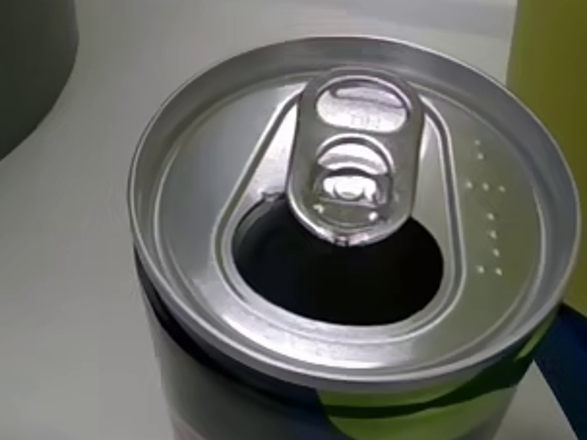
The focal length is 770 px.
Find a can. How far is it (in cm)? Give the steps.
Location: (339, 291)
Opposite edges: (162, 371), (566, 278)
Size in the image = sqrt((566 - 162)^2 + (371 - 278)^2) = 415 px
Real size: about 4.8 cm
Depth = focal length * real size / size in the image = 770 * 4.8 / 415 = 8.9 cm
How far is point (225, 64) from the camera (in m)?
0.104
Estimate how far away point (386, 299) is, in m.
0.083
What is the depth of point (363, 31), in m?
0.273
